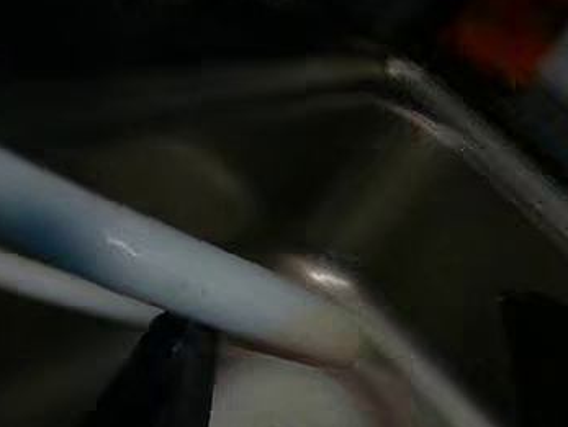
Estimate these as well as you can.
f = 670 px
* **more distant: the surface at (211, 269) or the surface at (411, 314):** surface at (411, 314)
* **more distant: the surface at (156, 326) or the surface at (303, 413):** surface at (303, 413)
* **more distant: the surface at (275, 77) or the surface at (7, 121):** surface at (275, 77)
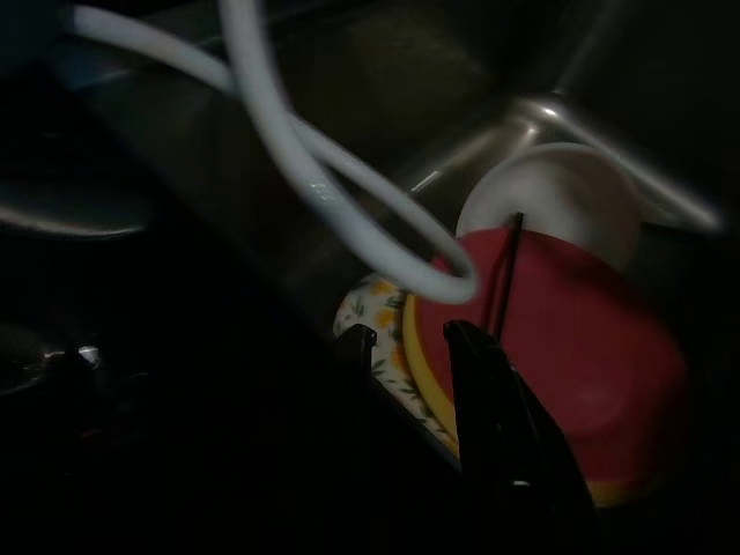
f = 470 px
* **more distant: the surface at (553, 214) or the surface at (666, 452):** surface at (553, 214)
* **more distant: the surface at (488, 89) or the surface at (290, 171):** surface at (488, 89)
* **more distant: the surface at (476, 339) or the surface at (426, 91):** surface at (426, 91)
